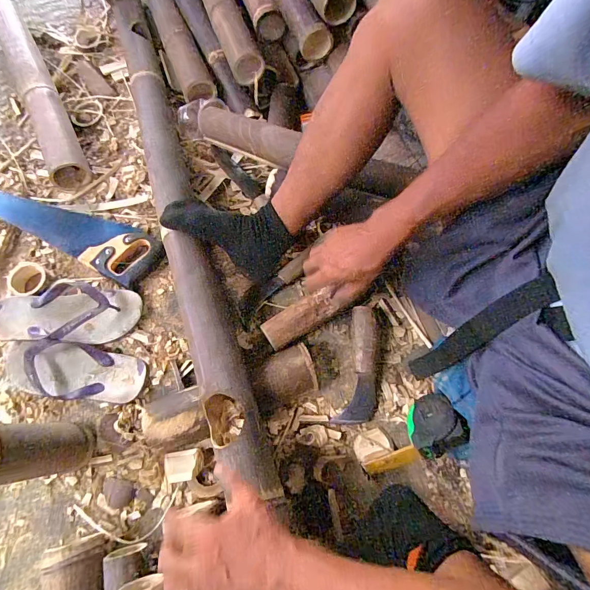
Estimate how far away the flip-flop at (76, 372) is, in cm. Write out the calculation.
Edge pixels: (5, 366), (146, 378)
True size: about 24.3 cm
Size in the image = sqrt((146 - 5)^2 + (378 - 366)^2) = 142 px
Focal length: about 350 px
Depth = focal length * true size / size in the image = 350 * 24.3 / 142 = 59.9 cm
